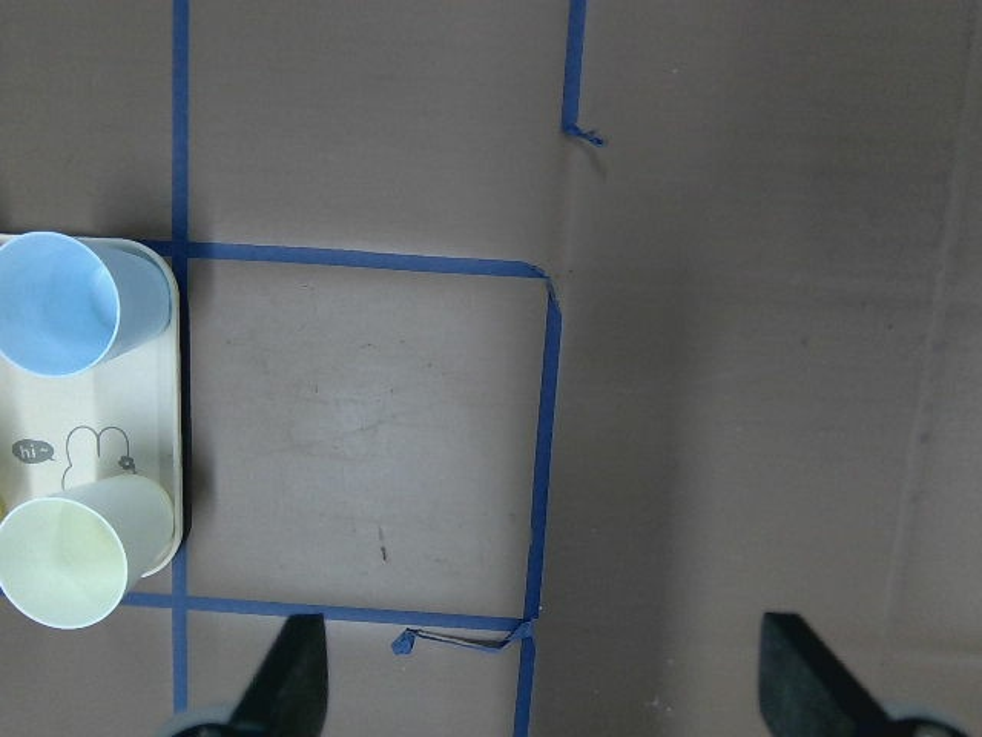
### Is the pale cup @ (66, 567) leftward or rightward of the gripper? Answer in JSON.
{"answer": "left"}

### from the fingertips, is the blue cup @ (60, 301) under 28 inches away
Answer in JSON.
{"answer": true}

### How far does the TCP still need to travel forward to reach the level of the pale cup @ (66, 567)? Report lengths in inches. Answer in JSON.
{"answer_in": 10.7}

